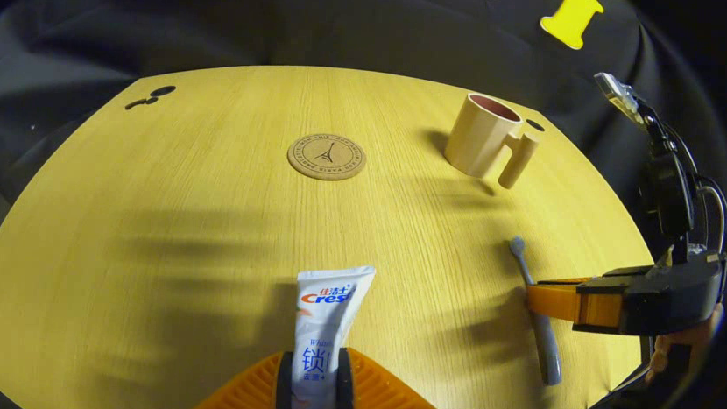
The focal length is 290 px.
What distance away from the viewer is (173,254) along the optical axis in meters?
0.20

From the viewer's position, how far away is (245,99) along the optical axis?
41.3 cm

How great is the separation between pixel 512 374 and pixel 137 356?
0.31 metres

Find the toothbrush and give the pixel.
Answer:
[548,351]

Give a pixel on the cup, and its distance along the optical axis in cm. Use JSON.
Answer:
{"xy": [485, 138], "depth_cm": 31.8}

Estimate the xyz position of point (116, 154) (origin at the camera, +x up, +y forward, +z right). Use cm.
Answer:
(9.1, 26.7, -33.0)

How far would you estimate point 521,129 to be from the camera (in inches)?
22.60

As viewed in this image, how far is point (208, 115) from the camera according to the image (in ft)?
1.19

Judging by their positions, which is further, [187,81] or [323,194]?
[187,81]

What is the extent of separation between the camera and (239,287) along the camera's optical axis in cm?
19.3

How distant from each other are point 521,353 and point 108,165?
1.752ft

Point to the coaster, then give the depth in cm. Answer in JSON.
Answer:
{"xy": [327, 156], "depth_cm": 33.3}

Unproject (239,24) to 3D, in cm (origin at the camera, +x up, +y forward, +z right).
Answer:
(43.9, 42.9, -23.1)

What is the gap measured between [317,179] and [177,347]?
0.762 feet

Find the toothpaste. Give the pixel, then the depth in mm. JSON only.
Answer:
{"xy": [319, 332], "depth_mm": 118}

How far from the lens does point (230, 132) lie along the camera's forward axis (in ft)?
1.11

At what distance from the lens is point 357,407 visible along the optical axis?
0.07 m

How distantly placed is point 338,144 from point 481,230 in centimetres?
21.3

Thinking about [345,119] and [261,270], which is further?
[345,119]

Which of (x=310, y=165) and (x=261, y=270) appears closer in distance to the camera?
(x=261, y=270)

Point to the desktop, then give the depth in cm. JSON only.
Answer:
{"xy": [179, 208], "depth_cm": 23.3}

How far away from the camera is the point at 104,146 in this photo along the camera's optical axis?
0.27m
